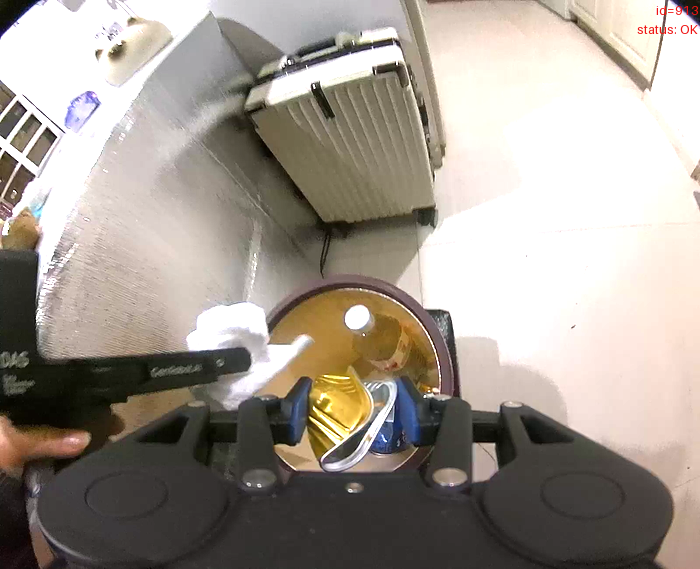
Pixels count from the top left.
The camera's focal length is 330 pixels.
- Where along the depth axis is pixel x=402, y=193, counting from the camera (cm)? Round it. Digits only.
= 82
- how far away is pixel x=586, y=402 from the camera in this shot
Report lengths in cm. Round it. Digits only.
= 64
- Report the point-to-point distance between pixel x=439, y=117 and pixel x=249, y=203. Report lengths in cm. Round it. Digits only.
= 64
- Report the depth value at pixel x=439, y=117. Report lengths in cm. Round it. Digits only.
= 86
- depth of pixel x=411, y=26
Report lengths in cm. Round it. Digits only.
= 55
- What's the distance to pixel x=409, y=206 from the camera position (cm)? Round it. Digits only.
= 88
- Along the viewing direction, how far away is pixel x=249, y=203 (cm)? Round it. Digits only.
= 61
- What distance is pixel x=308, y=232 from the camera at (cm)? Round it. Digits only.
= 89
